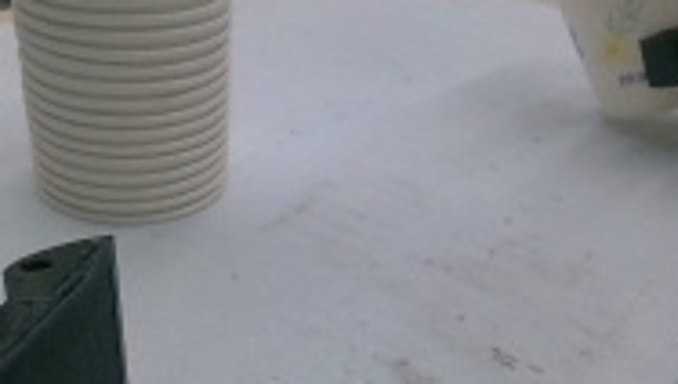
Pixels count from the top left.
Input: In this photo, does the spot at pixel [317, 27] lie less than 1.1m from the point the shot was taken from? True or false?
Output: true
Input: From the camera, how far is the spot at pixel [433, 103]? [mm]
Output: 401mm
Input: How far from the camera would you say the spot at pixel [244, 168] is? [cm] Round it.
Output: 32cm
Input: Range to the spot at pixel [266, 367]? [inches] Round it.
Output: 9in
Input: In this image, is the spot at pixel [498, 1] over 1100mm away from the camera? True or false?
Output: false
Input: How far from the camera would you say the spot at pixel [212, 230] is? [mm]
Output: 279mm
